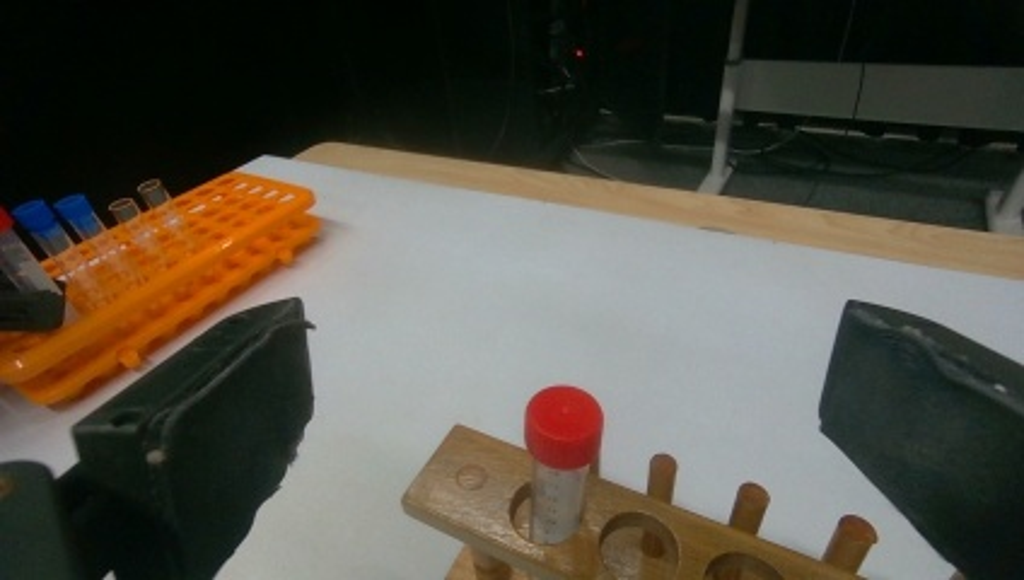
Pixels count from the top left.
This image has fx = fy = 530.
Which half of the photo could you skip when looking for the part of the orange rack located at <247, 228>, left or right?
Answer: right
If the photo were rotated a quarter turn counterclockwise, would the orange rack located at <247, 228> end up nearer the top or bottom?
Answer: bottom
